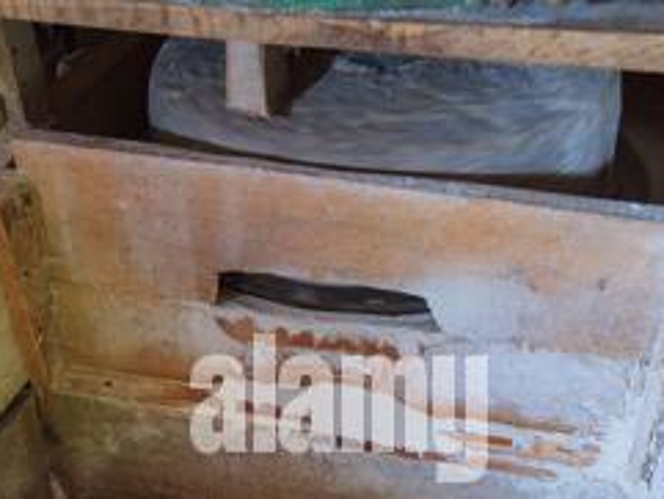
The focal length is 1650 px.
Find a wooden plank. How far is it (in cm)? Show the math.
Location: (395, 497)
Opposite edges: (53, 310), (648, 431)
Size in the image = sqrt((648 - 53)^2 + (431 - 310)^2) = 607 px
Real size: about 58.5 cm
Distance = focal length * real size / size in the image = 1650 * 58.5 / 607 = 159.0 cm
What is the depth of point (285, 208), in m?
1.508
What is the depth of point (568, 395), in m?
1.566
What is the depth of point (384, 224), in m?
1.493
